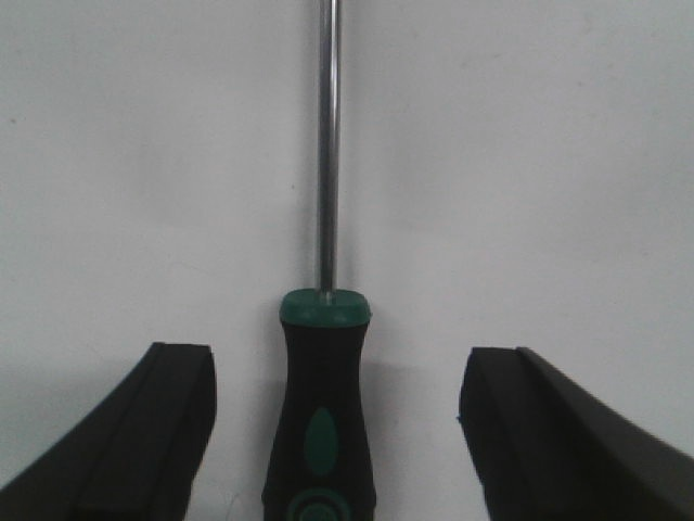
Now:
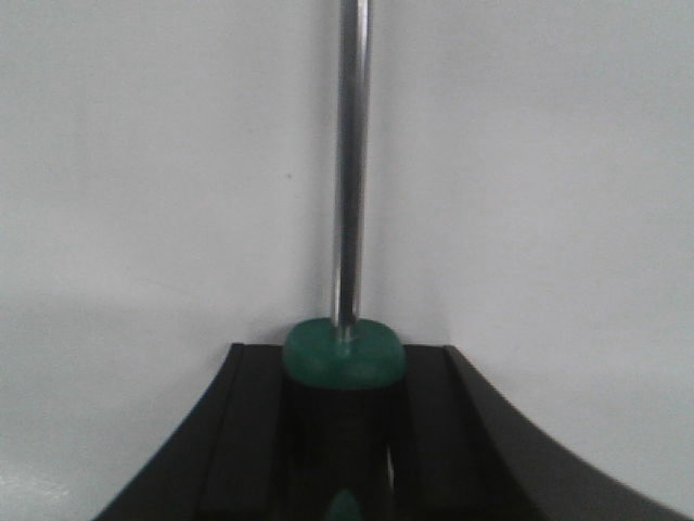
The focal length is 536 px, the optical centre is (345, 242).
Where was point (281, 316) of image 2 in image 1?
[271, 298]
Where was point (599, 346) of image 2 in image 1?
[507, 323]
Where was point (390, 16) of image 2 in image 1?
[353, 85]
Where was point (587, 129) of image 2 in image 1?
[489, 164]
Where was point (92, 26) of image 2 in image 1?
[145, 86]
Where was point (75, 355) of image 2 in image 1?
[111, 329]
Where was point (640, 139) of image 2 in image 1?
[526, 171]
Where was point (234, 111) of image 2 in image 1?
[243, 146]
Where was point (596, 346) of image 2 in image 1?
[505, 323]
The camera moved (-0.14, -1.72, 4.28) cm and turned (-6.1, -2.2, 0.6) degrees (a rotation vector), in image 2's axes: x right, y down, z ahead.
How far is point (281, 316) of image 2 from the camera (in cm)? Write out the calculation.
Same point in image 1: (271, 298)
Lens distortion: small
Corrected for the turn = (271, 298) rotated by (6.1, 2.2, -0.6) degrees = (293, 241)
Disparity in y = 241 - 316 = -75 px
Pixels from centre = 241 - 242 = -1 px
Depth = (focal length · move down - pixels from centre · move ahead) / disparity = (536 · (-1.72) - (-1) · 4.28) / (-75) = (-921.92 - (-4.28)) / (-75) = -917.64 / (-75) = 12.2 cm
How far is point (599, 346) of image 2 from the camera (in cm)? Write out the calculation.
Same point in image 1: (507, 323)
Lens distortion: small
Corrected for the turn = (507, 323) rotated by (6.1, 2.2, -0.6) degrees = (529, 264)
Disparity in y = 264 - 346 = -82 px
Pixels from centre = 264 - 242 = 22 px
Depth = (focal length · move down - pixels from centre · move ahead) / disparity = (536 · (-1.72) - 22 · 4.28) / (-82) = (-921.92 - 94.16) / (-82) = -1016.08 / (-82) = 12.4 cm
